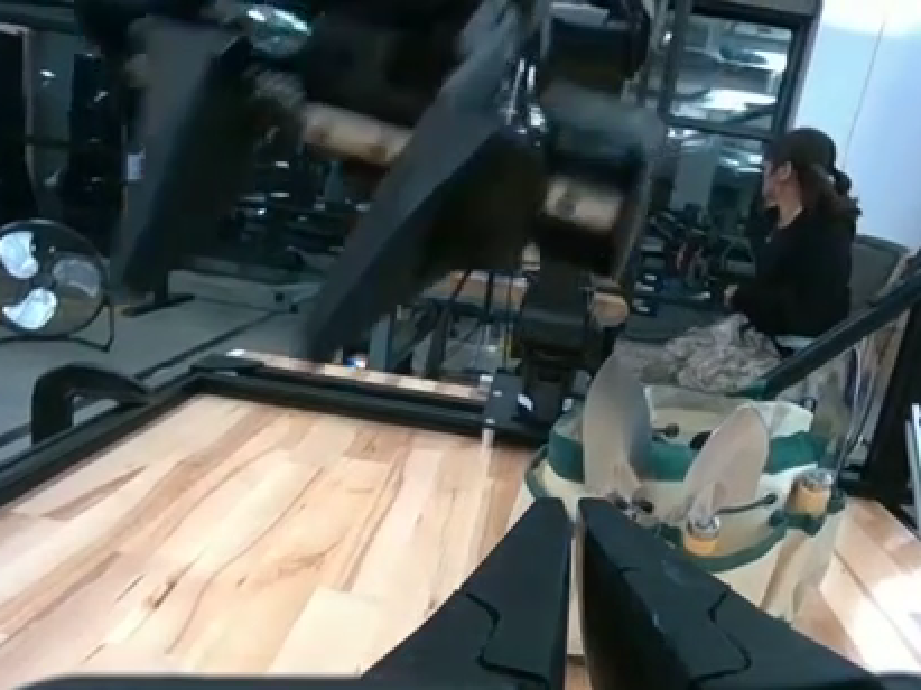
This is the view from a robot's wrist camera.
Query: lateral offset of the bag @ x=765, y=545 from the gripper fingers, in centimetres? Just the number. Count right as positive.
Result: 13.2
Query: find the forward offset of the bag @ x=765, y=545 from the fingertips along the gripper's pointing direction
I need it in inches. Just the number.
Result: 10.2
